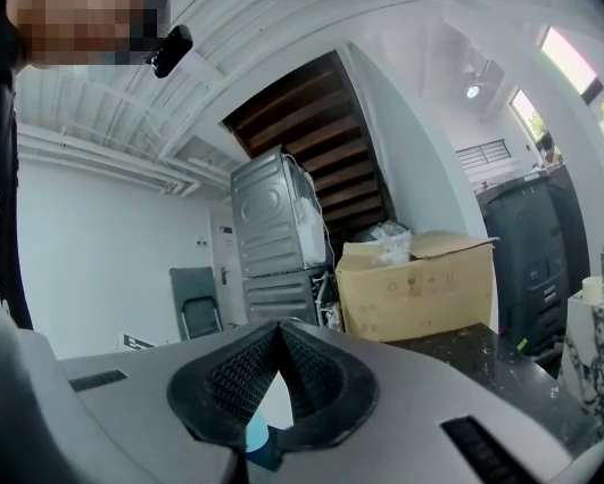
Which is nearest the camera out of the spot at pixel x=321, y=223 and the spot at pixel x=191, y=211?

The spot at pixel x=321, y=223

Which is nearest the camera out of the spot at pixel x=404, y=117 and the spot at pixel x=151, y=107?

The spot at pixel x=404, y=117

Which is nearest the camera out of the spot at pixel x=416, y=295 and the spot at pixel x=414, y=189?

The spot at pixel x=416, y=295

